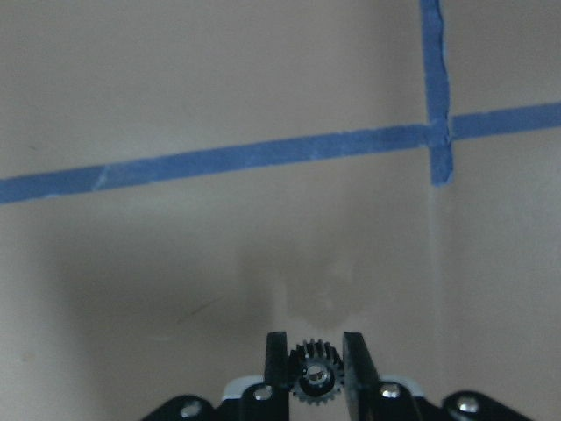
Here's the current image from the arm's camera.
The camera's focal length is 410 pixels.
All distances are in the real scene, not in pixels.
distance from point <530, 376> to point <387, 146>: 13.9 centimeters
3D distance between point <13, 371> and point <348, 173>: 18.6 centimeters
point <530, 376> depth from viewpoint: 20.4 centimeters
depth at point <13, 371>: 19.5 centimeters
